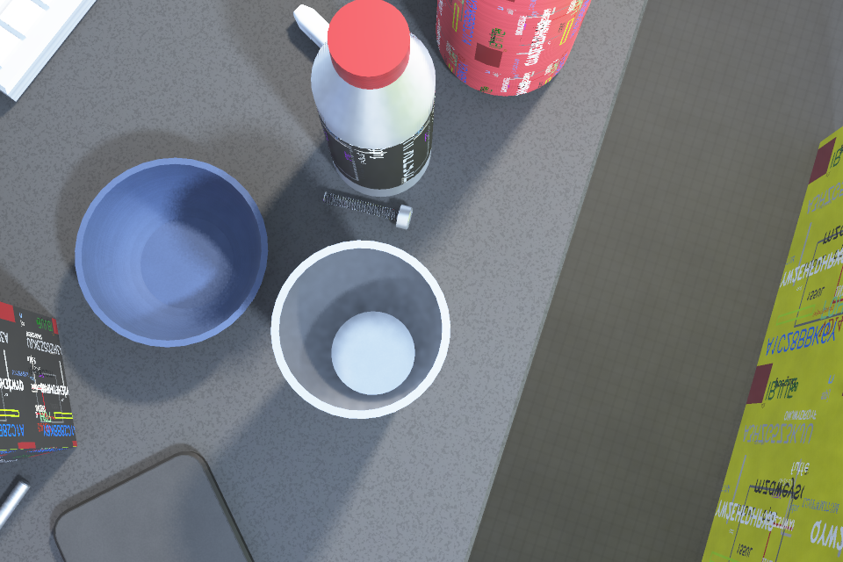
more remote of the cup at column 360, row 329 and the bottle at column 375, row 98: cup
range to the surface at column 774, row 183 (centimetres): 122.3
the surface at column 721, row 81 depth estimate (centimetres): 124.4
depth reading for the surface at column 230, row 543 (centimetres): 44.0
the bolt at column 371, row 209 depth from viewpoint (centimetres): 46.6
